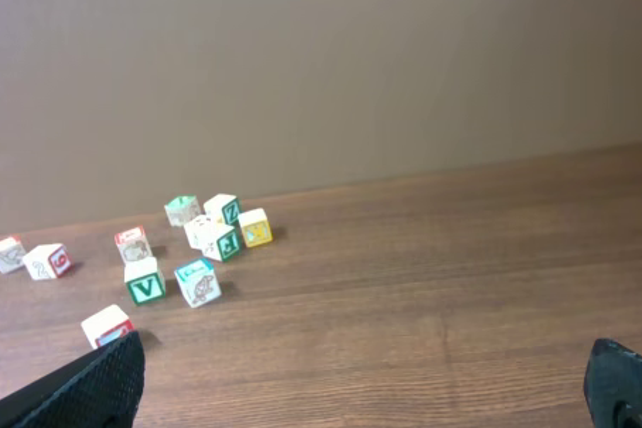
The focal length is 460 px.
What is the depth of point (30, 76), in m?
0.548
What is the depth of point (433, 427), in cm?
28.1
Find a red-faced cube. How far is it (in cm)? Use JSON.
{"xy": [106, 327], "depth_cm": 36.6}
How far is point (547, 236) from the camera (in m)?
0.447
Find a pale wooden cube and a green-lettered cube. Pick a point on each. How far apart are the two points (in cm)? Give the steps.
Pale wooden cube: pixel (197, 277), depth ≈ 41.6 cm
Green-lettered cube: pixel (144, 280), depth ≈ 43.6 cm
Difference across the image ≈ 5.8 cm
Depth difference = 43.6 - 41.6 = 2.0 cm
Straight-line distance = √(difference across the image² + depth difference²) = √(5.8² + 2.0²) = 6.1 cm
